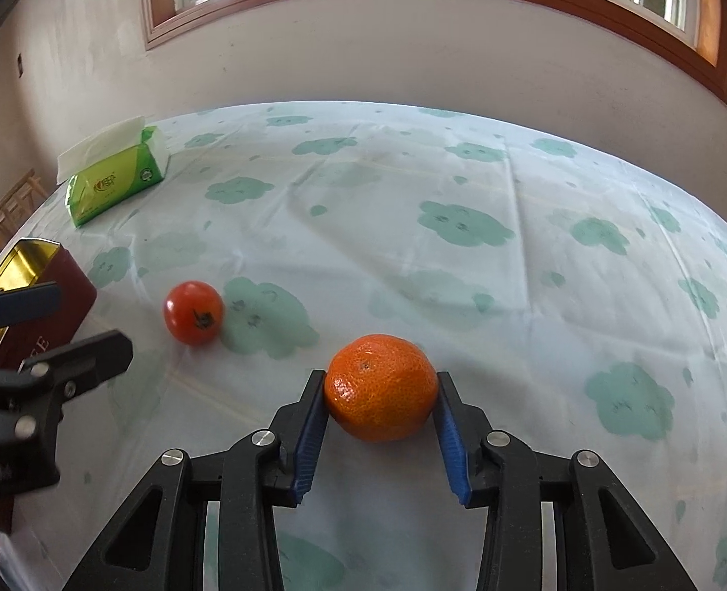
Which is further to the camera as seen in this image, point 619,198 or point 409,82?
point 409,82

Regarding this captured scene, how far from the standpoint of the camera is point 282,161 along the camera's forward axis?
0.271 m

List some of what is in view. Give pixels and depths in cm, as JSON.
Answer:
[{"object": "orange mandarin", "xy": [381, 386], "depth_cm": 9.5}]

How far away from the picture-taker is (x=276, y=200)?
22.5cm

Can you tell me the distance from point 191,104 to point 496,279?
0.978 m

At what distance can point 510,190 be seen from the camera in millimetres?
228

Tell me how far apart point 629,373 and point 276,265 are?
210 millimetres

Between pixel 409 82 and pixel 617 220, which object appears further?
pixel 409 82

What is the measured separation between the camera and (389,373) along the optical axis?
9.7 cm

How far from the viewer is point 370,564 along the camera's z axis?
8.1 centimetres

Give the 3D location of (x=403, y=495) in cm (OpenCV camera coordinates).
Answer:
(1.4, 7.5, 9.8)

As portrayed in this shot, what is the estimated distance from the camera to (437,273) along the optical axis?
0.554 ft

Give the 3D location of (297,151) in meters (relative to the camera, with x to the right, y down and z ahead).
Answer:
(-0.068, -0.144, 0.284)

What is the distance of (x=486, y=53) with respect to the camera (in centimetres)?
42.2

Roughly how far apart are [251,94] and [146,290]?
2.315 ft

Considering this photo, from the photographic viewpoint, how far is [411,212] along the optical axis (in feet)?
0.678

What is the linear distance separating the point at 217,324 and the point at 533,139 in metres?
0.387

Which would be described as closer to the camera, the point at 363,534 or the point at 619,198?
the point at 363,534
